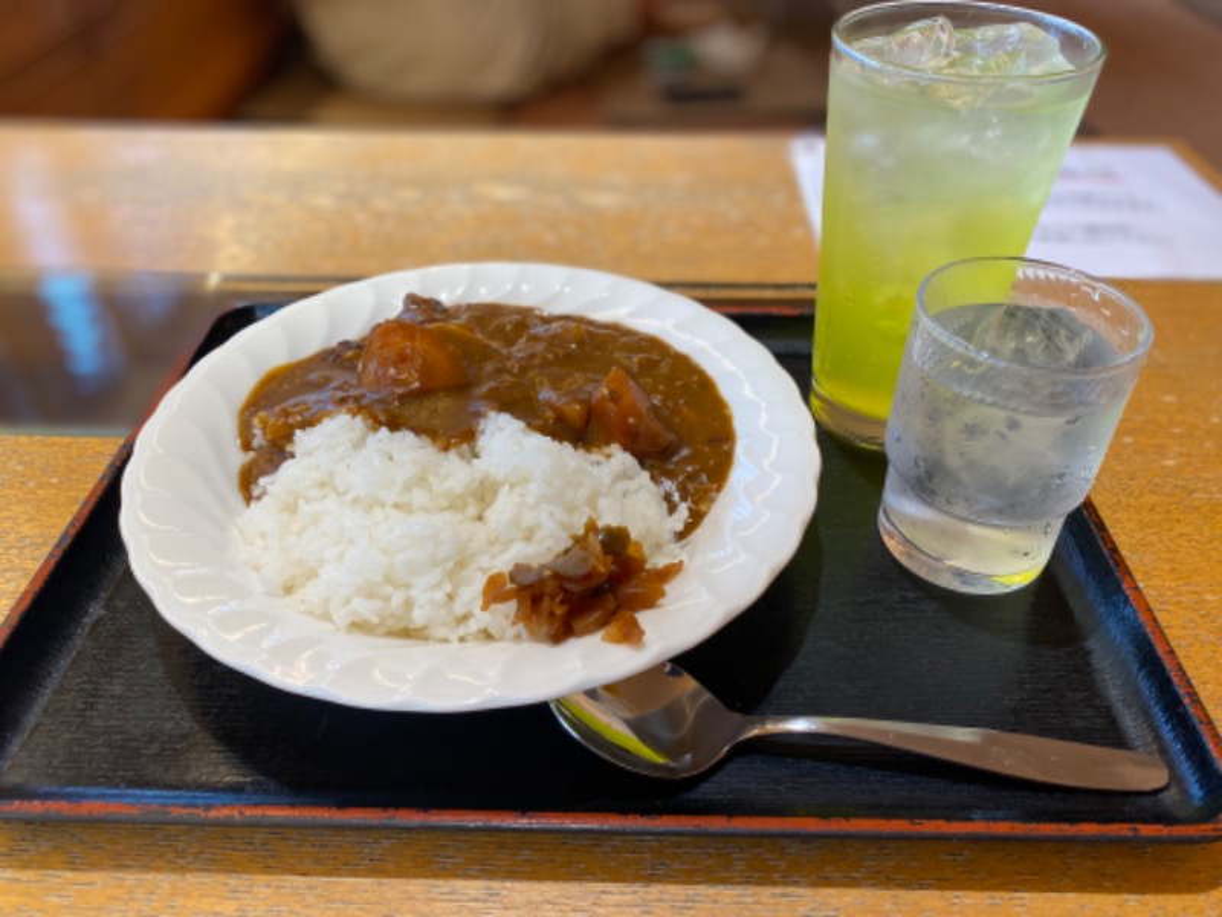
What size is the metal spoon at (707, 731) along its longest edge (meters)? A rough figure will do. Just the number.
0.18
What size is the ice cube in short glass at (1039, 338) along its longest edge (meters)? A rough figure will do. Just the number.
0.04
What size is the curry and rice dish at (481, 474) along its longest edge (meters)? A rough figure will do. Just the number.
0.16
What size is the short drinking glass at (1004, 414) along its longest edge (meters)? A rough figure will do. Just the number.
0.11
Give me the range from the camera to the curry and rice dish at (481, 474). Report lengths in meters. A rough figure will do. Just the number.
0.45
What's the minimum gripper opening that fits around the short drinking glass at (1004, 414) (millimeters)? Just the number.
68
